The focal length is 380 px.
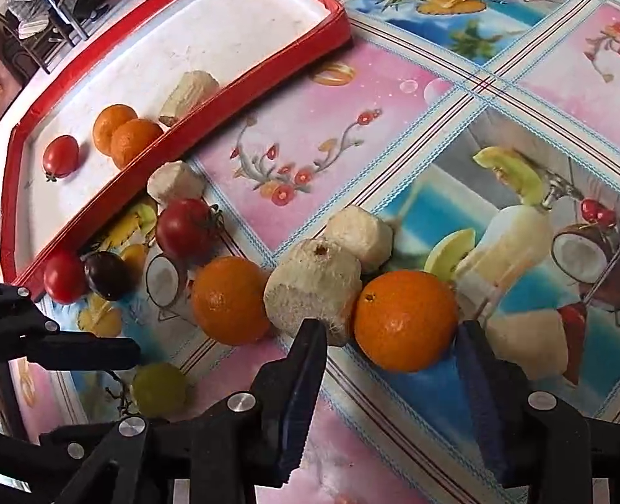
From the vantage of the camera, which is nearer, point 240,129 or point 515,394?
point 515,394

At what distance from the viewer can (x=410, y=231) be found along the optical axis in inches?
6.16

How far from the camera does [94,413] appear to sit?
0.593 ft

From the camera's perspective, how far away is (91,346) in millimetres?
156

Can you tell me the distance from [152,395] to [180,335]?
0.122 feet

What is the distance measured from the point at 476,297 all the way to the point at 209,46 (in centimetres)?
25.8

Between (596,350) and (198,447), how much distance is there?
13.6 centimetres

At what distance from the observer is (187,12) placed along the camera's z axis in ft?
0.972

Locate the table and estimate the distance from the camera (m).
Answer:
(594,190), 0.130 m

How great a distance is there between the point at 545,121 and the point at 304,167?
0.123 metres

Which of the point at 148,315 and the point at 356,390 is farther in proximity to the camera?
the point at 148,315

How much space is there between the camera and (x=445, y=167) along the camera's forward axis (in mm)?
161

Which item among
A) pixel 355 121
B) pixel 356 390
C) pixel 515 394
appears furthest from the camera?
pixel 355 121

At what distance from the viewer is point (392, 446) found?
12.8 cm

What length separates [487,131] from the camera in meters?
0.160

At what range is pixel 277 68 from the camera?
0.197 m

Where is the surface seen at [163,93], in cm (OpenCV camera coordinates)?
(-11.5, -11.4, 25.4)

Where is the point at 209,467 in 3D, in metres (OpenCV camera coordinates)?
(-0.021, 0.040, 0.062)
